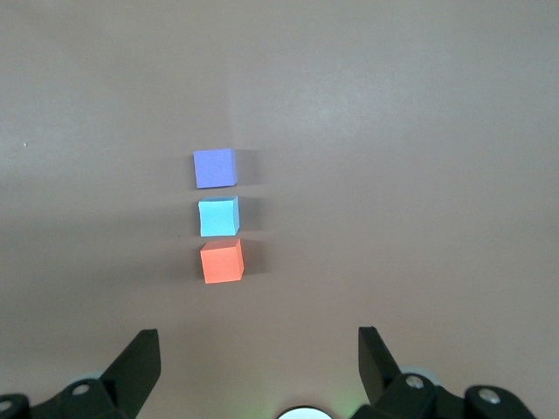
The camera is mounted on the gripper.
In the tool frame, the blue block at (214, 165)'s up/down displacement from the approach line is 0.09m up.
Aligning the TCP with the blue block at (214, 165) requires a shift to the left.
Centering the tool tip on the orange block at (222, 255) calls for a sideways translation of 0.09m to the left.
